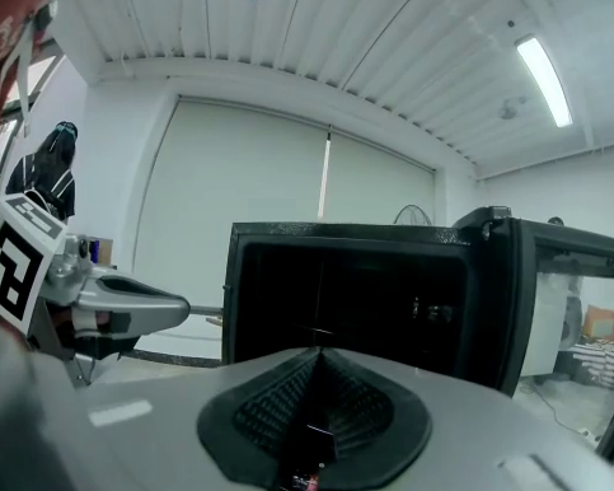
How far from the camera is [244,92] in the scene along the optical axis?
5.541ft

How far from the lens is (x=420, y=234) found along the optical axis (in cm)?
20.6

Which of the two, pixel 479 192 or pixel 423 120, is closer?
pixel 423 120

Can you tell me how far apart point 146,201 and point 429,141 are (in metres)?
3.42

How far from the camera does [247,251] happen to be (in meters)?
0.32

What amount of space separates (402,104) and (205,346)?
3.09 m

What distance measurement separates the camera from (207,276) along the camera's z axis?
1702 mm

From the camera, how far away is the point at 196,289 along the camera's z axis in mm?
1667

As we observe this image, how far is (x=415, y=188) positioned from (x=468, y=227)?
105.65 inches

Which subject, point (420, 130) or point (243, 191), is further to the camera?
point (420, 130)

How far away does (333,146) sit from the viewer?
209.3cm

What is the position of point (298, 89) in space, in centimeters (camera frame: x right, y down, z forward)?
(-11.4, -162.1, 170.9)

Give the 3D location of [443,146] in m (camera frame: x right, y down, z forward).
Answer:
(1.958, -1.476, 2.270)

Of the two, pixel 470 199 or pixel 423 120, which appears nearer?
pixel 423 120

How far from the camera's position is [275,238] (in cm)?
29.3

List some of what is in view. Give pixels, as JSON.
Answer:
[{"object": "fridge", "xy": [357, 298]}]

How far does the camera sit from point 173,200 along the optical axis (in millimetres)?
1635

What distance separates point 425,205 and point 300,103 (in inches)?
81.62
